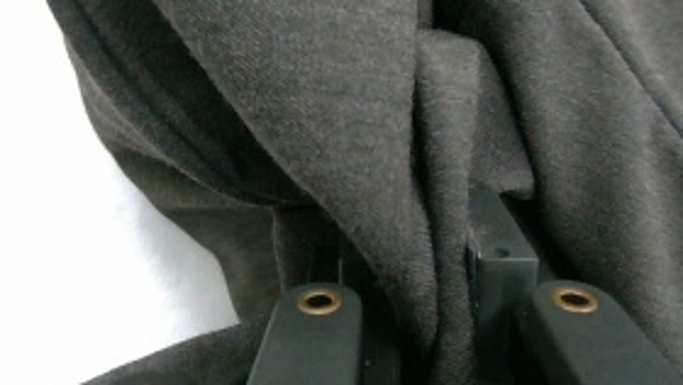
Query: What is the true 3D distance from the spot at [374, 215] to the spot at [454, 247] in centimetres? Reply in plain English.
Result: Straight-line distance, the spot at [374, 215] to the spot at [454, 247]: 1.6 cm.
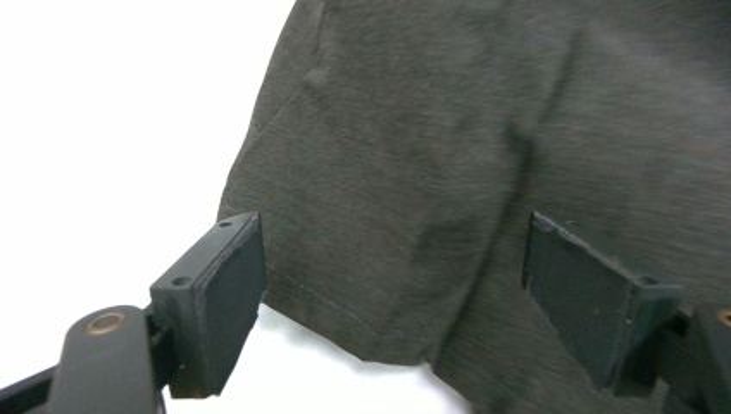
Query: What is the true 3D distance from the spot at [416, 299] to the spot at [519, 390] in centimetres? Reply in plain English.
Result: Straight-line distance, the spot at [416, 299] to the spot at [519, 390]: 5.5 cm.
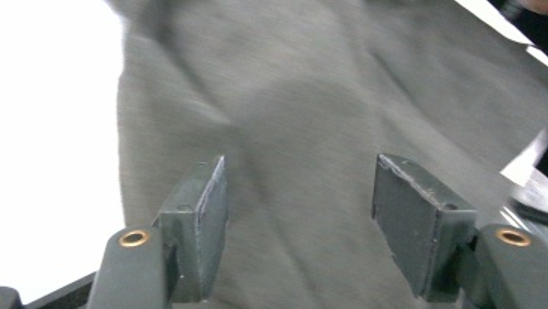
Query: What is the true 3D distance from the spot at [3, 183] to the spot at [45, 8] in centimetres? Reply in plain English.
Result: Straight-line distance, the spot at [3, 183] to the spot at [45, 8]: 12.0 cm.
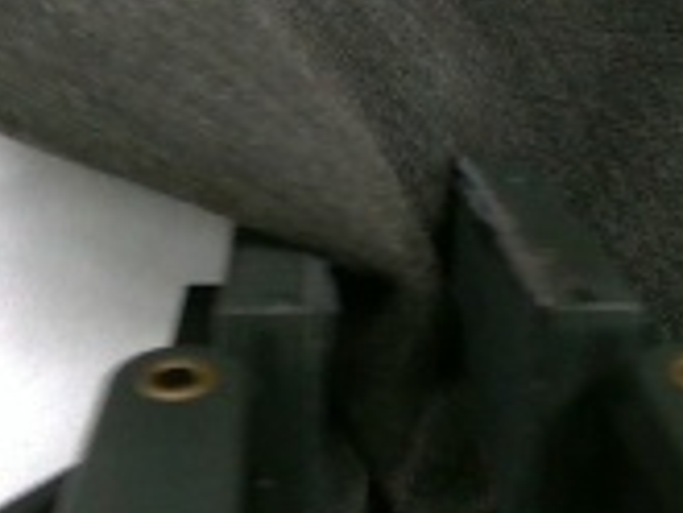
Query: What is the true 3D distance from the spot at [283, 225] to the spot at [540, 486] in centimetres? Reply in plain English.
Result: Straight-line distance, the spot at [283, 225] to the spot at [540, 486]: 3.4 cm.
